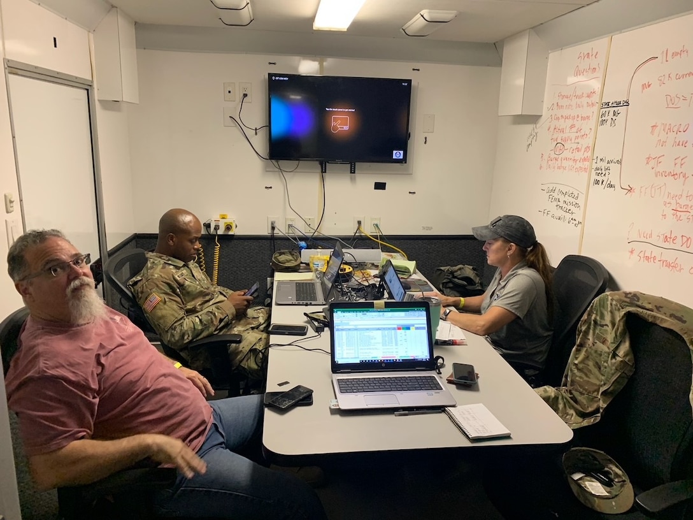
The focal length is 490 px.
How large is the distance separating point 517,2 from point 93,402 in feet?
8.94

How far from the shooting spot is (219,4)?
2785 mm

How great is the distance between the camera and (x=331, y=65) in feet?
12.2

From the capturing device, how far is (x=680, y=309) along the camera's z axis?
1625 millimetres

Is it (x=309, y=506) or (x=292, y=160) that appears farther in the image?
(x=292, y=160)

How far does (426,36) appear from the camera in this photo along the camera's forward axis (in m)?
3.60

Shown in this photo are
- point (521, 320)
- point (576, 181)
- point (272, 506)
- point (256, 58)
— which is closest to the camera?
point (272, 506)

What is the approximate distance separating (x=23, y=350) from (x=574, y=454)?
5.89ft

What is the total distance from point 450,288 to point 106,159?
99.3 inches

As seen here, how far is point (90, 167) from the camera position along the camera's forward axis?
10.0 ft

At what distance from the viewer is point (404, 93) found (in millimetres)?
3775

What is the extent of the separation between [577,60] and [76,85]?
2964 mm

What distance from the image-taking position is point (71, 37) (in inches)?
107

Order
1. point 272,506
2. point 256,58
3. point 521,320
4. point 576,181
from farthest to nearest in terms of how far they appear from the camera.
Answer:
point 256,58 → point 576,181 → point 521,320 → point 272,506

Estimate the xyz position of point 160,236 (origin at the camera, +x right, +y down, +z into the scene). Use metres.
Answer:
(-0.95, -0.12, 2.54)

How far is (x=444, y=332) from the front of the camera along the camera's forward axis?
7.33ft

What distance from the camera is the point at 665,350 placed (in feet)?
5.32

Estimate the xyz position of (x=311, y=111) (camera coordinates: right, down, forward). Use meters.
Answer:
(-0.26, -1.12, 3.71)

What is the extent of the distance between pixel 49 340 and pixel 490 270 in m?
3.44

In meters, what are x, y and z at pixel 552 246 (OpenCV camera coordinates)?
(1.37, -0.09, 3.28)

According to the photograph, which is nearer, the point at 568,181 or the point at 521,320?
the point at 521,320

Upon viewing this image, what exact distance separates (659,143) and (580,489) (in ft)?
5.52

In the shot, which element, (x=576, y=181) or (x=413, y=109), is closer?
(x=576, y=181)
